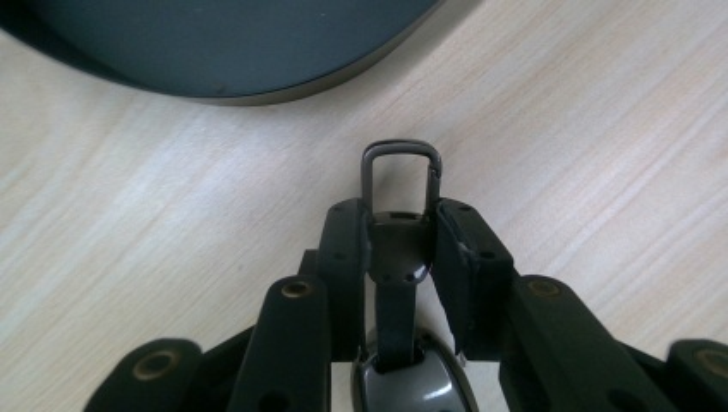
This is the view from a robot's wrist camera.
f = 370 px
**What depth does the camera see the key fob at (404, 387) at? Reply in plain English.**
The estimated depth of the key fob at (404, 387) from the camera is 0.093 metres.

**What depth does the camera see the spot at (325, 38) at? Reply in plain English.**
The estimated depth of the spot at (325, 38) from the camera is 0.116 metres.

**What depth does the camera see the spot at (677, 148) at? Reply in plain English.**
The estimated depth of the spot at (677, 148) from the camera is 0.133 metres.

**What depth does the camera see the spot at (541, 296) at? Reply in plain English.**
The estimated depth of the spot at (541, 296) from the camera is 0.068 metres.

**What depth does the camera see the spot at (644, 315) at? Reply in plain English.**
The estimated depth of the spot at (644, 315) from the camera is 0.144 metres.

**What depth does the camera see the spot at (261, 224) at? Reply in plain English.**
The estimated depth of the spot at (261, 224) from the camera is 0.125 metres.

